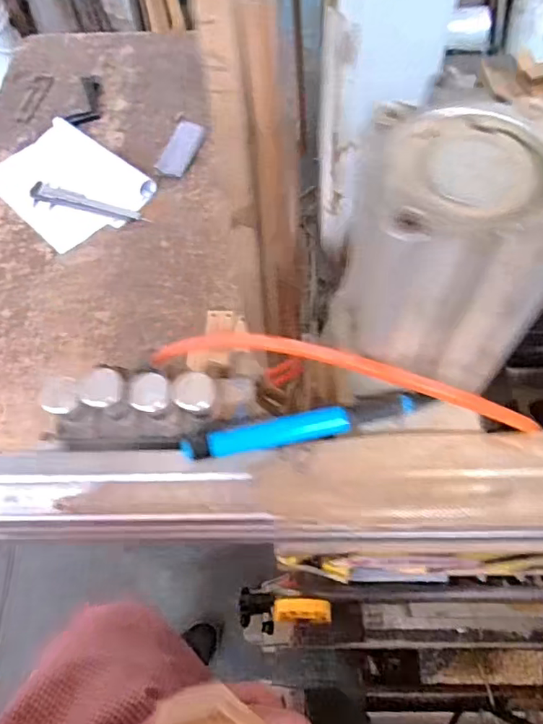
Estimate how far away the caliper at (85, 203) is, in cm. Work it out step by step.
Edges: (30, 190), (141, 215)
Real size across the view ~ 22.9 cm
Size in the image = sqrt((141 - 30)**2 + (215 - 190)**2) = 114 px
Focal length ~ 540 px
Depth = focal length * real size / size in the image = 540 * 22.9 / 114 = 108.5 cm
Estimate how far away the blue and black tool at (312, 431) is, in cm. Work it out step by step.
Edges: (184, 453), (415, 404)
Real size across the view ~ 11.3 cm
Size in the image = sqrt((415 - 184)**2 + (453 - 404)**2) = 236 px
Depth = focal length * real size / size in the image = 540 * 11.3 / 236 = 25.9 cm
